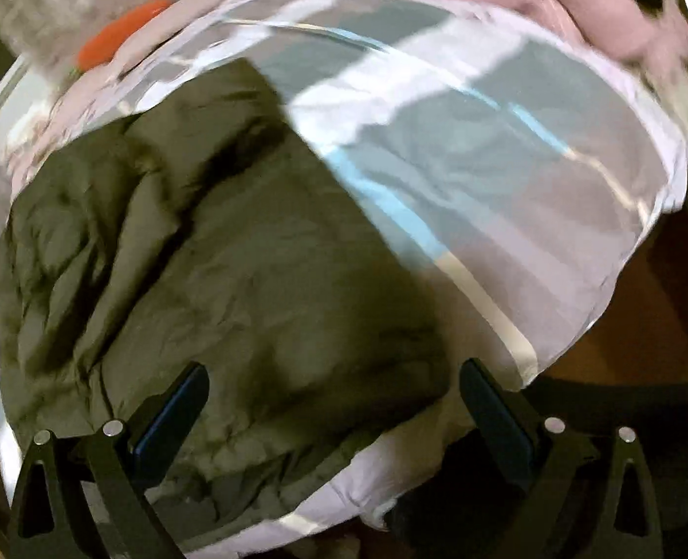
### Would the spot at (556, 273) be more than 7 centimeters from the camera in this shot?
yes

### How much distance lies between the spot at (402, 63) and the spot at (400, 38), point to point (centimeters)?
8.7 centimeters

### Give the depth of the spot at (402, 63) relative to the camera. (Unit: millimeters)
305 millimeters, roughly.

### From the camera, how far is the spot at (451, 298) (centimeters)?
18.8 centimeters from the camera.

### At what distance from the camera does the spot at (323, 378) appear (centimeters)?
Estimated at 16.0 centimeters.

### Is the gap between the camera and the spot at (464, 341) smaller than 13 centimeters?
no

